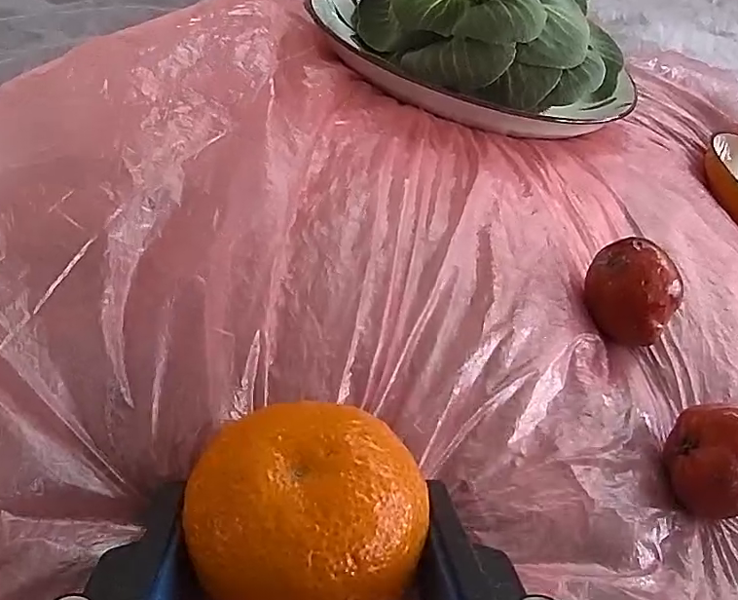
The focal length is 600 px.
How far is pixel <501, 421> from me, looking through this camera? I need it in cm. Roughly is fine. 14 centimeters
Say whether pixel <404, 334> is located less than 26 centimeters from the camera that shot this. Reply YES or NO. YES
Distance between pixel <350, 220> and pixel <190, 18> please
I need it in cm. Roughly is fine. 10 centimeters
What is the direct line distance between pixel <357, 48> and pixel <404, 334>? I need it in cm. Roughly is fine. 17 centimeters
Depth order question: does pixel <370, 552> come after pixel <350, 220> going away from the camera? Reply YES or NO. NO
